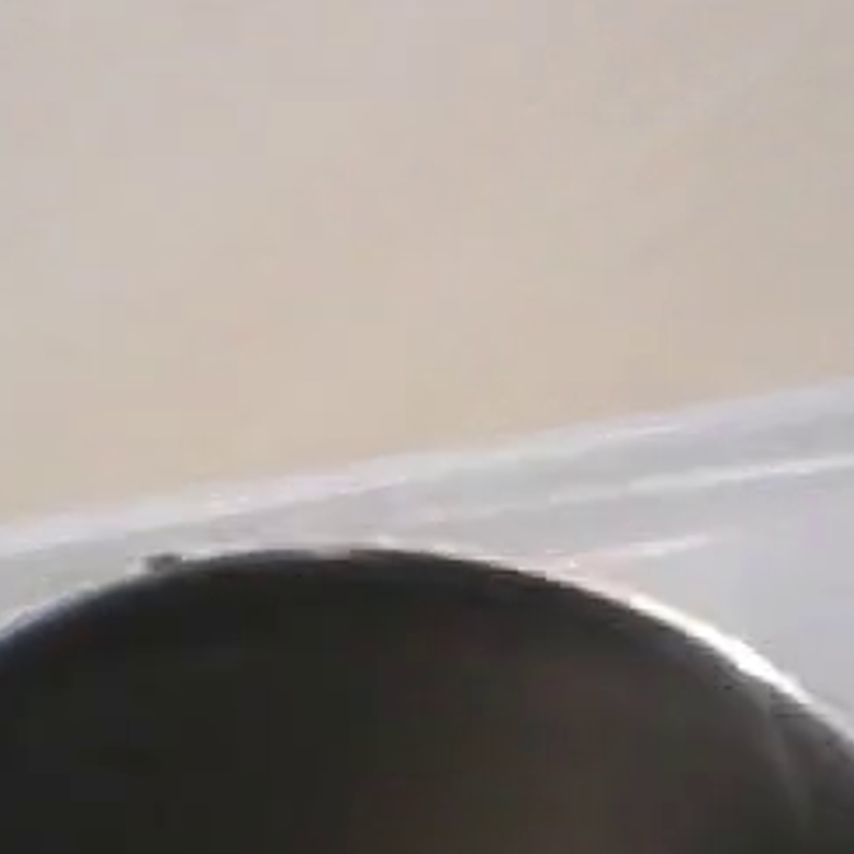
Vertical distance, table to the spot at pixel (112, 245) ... 0 millimetres
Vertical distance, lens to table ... 158 millimetres
